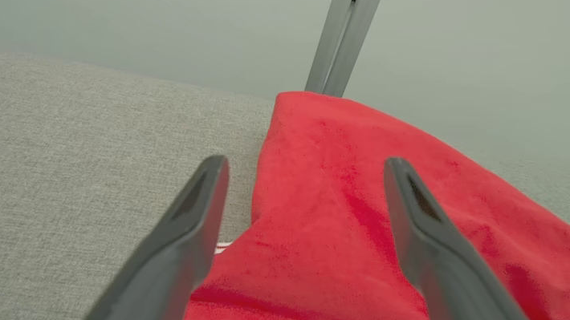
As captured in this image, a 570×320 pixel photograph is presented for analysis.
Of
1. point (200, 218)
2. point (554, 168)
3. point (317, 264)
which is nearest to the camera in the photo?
point (200, 218)

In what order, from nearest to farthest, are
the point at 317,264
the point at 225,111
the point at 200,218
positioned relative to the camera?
the point at 200,218
the point at 317,264
the point at 225,111

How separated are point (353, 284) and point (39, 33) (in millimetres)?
695

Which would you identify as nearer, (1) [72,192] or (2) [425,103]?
(1) [72,192]

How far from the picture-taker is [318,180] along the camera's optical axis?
0.756ft

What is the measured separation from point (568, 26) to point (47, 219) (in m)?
0.84

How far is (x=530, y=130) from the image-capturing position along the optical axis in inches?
31.74

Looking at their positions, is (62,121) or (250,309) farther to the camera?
(62,121)

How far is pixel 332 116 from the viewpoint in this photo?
0.28m

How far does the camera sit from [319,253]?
0.645 ft

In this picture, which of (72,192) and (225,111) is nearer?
(72,192)

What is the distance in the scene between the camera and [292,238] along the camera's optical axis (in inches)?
7.75

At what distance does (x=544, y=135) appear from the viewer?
81.5 cm

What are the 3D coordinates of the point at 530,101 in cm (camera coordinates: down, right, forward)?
(-11.8, 49.4, 76.3)

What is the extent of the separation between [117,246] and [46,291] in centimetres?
3.9

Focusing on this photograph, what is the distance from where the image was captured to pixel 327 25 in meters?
0.66

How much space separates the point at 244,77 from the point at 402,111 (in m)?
0.32

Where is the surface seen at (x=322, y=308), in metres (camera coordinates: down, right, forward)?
(0.072, 0.018, 0.190)

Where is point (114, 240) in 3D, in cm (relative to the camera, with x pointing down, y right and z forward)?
(4.4, -9.4, 21.9)

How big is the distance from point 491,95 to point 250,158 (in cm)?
63.5

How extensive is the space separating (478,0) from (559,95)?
0.29 meters

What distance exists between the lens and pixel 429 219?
0.08 metres

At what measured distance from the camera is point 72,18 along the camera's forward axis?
2.089 feet
